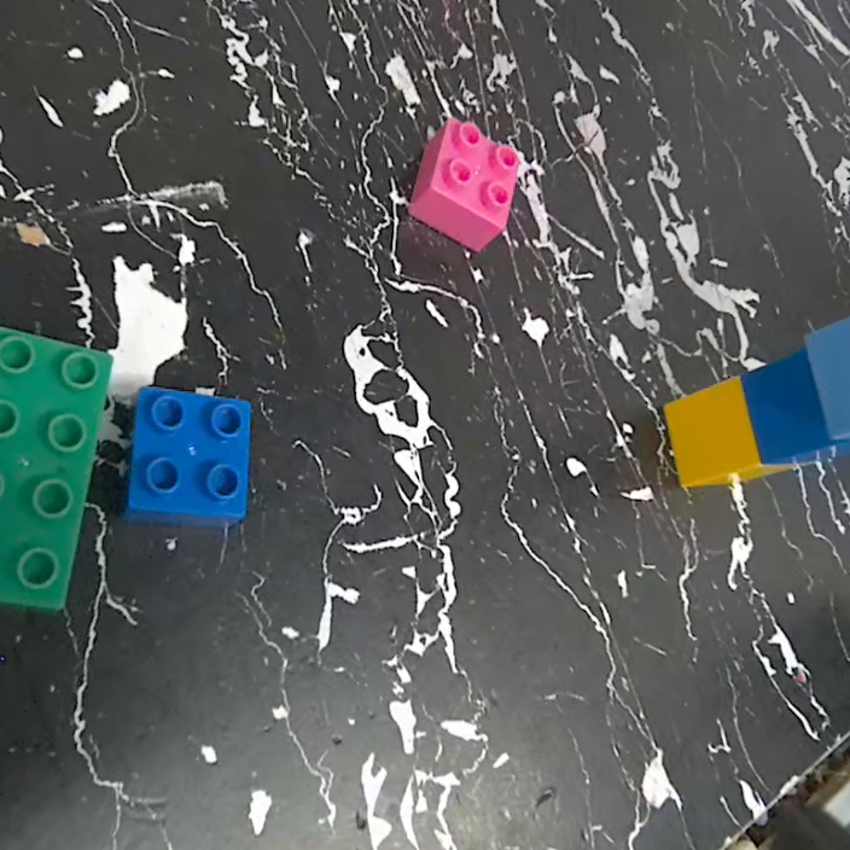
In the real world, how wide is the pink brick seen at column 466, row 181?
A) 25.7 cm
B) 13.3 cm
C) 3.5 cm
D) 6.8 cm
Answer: C
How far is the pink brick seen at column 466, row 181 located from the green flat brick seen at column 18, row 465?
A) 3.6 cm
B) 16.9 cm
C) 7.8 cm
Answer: B
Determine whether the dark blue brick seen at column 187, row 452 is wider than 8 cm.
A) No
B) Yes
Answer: A
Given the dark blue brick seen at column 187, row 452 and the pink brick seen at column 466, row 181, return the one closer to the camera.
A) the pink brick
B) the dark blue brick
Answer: B
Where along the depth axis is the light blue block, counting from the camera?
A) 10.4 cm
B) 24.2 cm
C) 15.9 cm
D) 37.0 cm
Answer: B
